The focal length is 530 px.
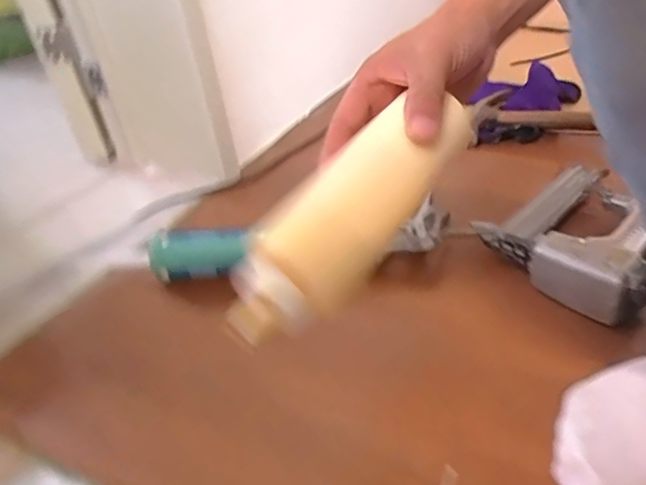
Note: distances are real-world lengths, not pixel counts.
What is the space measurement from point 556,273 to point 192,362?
0.380 metres

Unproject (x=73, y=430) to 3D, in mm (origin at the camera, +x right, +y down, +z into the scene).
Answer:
(-216, 165, 502)

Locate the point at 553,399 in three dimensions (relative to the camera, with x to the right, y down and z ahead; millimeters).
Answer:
(193, 131, 428)

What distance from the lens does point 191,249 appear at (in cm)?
58.4

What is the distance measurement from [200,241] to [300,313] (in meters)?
0.303

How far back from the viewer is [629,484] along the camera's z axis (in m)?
0.328

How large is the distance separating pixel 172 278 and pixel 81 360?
115mm

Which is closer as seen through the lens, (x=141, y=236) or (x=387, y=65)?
(x=387, y=65)

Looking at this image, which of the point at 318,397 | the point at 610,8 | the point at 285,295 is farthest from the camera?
the point at 318,397

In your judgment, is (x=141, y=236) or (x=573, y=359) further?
(x=141, y=236)

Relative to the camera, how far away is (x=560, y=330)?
479 mm

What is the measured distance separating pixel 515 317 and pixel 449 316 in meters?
0.064

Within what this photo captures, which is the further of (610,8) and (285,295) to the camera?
(285,295)

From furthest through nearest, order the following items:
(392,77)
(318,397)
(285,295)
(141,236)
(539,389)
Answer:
(141,236) → (318,397) → (539,389) → (392,77) → (285,295)

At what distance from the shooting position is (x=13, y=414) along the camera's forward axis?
0.510m

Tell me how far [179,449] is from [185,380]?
76 millimetres

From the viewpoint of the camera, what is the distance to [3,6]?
56.42 inches

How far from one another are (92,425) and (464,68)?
0.435 m

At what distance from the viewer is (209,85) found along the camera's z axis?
0.728 meters

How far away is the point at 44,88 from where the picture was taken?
1.503 m

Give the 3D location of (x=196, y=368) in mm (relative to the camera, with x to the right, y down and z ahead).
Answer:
(-122, 125, 551)

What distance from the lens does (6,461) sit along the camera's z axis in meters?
0.474

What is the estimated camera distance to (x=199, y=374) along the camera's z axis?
54.6 cm
